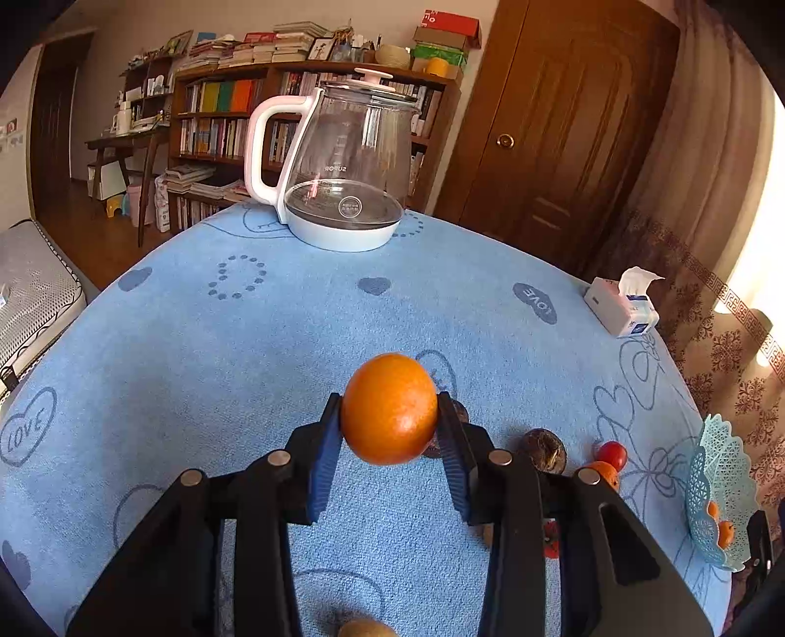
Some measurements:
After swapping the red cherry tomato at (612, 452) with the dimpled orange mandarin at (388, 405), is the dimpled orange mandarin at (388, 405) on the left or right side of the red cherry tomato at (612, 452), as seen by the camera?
Right.
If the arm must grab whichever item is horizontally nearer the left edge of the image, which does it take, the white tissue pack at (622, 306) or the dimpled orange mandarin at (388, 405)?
The dimpled orange mandarin.
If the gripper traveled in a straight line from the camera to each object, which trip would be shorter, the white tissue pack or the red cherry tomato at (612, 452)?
The red cherry tomato.
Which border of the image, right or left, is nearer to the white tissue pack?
Right.
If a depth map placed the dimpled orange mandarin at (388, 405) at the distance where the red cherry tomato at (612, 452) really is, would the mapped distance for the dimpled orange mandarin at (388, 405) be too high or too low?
Too high.
